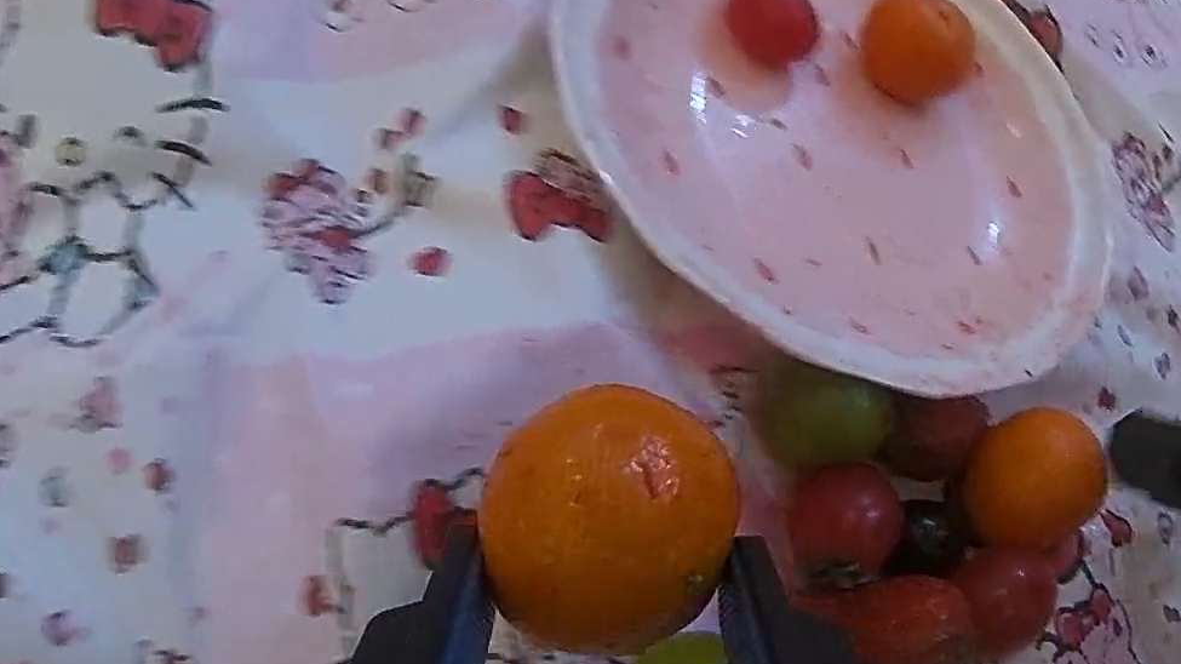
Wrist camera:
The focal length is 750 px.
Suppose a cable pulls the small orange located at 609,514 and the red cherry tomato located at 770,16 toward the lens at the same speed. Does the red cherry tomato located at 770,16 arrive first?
no
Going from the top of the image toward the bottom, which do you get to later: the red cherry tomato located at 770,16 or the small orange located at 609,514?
the small orange
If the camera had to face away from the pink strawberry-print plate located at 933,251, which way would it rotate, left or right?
left
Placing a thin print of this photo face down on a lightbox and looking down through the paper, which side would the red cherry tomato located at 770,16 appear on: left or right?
left
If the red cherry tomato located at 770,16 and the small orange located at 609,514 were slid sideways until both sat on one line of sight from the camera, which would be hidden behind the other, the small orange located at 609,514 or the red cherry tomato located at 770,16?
the red cherry tomato
